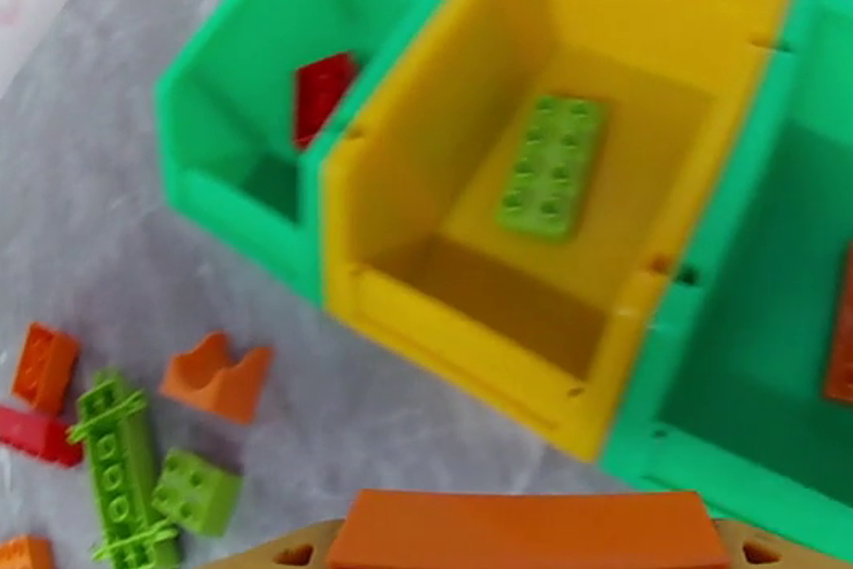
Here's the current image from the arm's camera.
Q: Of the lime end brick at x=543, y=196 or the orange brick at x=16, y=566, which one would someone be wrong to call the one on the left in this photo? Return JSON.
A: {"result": "the lime end brick"}
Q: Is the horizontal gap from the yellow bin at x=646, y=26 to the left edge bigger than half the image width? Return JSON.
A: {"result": "yes"}
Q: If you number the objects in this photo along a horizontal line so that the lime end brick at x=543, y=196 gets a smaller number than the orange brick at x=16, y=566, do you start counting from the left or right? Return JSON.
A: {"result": "right"}
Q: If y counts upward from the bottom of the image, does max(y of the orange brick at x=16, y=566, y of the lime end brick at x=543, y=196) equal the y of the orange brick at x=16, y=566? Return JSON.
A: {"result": "no"}
